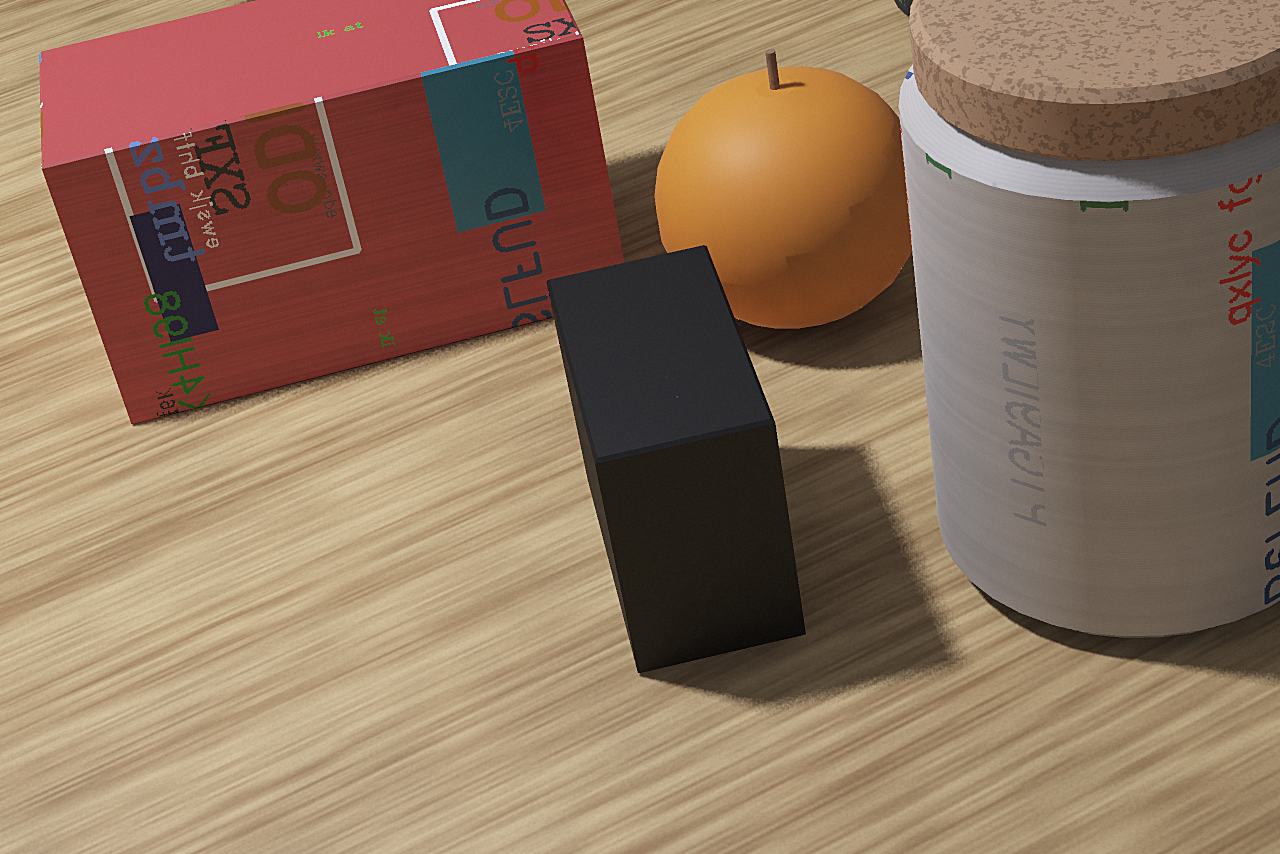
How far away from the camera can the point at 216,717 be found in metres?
0.505

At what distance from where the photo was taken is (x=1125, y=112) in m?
0.404

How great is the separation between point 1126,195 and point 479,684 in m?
0.181

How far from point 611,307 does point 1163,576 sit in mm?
133

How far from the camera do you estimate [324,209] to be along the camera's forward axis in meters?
0.581

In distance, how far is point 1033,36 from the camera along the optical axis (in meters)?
0.424

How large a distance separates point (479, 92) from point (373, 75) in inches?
1.05

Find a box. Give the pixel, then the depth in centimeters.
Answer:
[321,185], 57.7 centimeters

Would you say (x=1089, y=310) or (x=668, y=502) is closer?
(x=1089, y=310)

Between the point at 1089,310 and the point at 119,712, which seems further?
the point at 119,712

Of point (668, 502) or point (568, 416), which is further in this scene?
point (568, 416)

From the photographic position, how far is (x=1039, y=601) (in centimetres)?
47.8

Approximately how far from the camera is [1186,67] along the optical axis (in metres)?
0.406

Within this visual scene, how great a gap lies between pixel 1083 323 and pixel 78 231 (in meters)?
0.265

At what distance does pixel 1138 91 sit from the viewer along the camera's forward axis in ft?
1.323

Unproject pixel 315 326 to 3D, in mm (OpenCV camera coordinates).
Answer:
(-85, -26, 599)

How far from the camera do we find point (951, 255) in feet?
1.452

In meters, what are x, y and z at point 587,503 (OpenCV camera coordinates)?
(-0.013, 0.018, 0.547)
